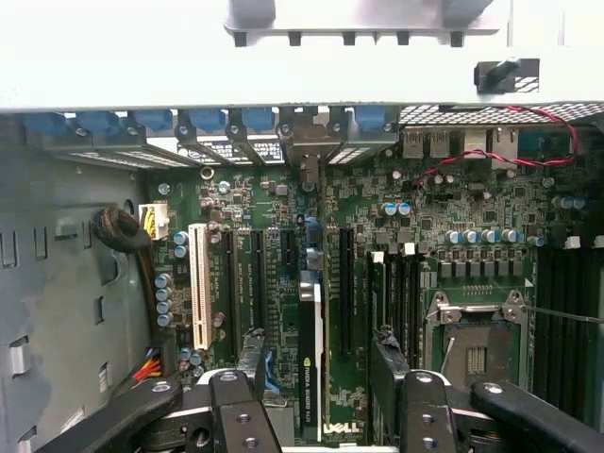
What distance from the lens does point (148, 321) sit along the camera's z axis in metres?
0.266

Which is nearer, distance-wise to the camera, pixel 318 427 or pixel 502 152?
pixel 318 427

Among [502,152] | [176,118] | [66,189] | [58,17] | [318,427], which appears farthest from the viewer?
[58,17]

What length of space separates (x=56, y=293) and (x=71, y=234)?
30mm

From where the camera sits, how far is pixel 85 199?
192 millimetres

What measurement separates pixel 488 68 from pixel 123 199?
8.33 inches

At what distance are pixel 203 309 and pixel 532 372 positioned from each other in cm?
24.5

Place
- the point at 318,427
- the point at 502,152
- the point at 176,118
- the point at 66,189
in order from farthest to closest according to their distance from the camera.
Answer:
the point at 502,152 > the point at 318,427 > the point at 66,189 > the point at 176,118

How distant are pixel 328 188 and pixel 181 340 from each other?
15.0 cm

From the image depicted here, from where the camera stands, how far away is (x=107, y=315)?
0.697 ft

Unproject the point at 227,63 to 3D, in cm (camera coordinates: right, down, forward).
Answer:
(-2.1, -4.8, 10.7)

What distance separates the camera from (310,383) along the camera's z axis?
201 mm

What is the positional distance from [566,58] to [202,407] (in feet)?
0.461

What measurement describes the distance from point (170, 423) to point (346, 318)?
0.626 feet

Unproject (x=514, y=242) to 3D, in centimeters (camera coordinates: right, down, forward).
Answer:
(15.3, 0.8, 26.4)

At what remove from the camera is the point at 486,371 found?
0.889 feet

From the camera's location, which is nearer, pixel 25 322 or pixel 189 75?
pixel 189 75

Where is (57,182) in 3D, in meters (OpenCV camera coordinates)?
(-0.113, -0.022, 0.170)

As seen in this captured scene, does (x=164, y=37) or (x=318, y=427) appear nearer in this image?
(x=318, y=427)

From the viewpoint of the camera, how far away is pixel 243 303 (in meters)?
0.265

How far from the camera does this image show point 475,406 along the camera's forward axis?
0.303 feet

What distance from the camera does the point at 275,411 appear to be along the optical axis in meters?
0.271

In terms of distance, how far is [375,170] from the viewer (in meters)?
0.259
